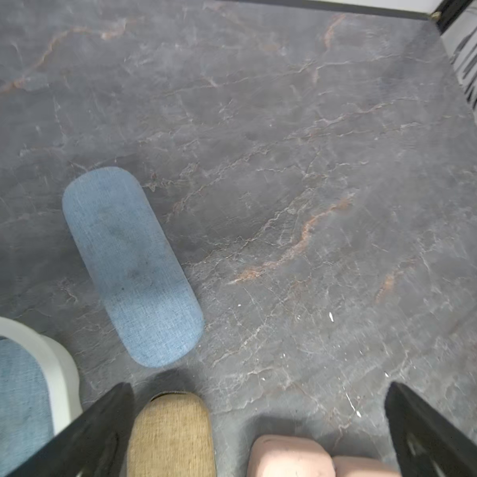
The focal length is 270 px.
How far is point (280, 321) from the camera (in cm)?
26.0
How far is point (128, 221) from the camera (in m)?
0.210
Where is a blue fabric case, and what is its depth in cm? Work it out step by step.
Pixel: (125, 249)
Endpoints: (86, 173), (178, 358)
Span in the image = sqrt((178 - 86)**2 + (358 - 173)**2) = 207 px
Physical span ~ 15.8 cm
Distance from the camera = focal length * physical span / span in the image = 270 * 15.8 / 207 = 20.6 cm
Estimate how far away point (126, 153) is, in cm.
25.9
